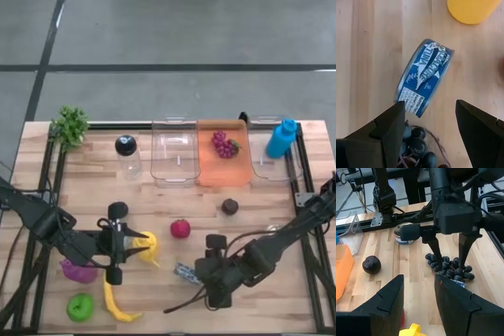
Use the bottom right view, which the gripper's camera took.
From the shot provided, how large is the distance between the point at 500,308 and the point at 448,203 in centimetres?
22.5

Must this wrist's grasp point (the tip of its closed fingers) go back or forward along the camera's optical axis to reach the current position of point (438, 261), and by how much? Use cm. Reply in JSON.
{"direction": "forward", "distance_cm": 20.2}

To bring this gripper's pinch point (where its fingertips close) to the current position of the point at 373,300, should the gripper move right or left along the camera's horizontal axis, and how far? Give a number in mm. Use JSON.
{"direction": "left", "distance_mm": 21}

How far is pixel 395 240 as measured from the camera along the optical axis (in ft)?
1.943

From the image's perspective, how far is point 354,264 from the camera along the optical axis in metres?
0.523

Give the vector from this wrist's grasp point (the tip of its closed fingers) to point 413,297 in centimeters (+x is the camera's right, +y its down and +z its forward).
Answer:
(-1.8, 10.1, 29.2)

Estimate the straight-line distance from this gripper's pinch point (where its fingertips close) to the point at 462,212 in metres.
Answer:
0.154

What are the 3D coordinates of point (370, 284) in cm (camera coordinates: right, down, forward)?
(-15.2, 10.0, 45.1)

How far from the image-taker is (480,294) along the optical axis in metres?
0.385

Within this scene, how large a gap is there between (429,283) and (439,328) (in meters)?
0.122

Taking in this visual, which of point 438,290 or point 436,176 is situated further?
point 436,176

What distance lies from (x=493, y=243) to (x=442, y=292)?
1.551 ft

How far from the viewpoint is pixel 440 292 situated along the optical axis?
9.3cm

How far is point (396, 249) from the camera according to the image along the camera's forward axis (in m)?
0.552

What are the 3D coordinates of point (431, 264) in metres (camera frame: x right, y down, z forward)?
(0.031, 0.037, 0.446)

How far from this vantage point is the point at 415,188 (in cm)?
90.7

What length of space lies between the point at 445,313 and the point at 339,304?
42.6 cm

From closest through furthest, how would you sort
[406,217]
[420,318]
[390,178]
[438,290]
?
[438,290] → [420,318] → [406,217] → [390,178]

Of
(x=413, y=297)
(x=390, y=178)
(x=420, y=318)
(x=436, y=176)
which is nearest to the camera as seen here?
(x=436, y=176)

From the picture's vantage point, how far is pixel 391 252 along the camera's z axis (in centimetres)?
54.4

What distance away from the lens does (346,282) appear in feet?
1.533

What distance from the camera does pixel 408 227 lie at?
0.926 feet

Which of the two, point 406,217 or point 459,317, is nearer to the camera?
point 459,317

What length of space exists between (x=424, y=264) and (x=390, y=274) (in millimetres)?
112

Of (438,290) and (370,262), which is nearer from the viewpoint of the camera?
(438,290)

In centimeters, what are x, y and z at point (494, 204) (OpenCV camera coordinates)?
(30.1, -19.5, 64.2)

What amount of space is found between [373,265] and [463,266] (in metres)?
0.267
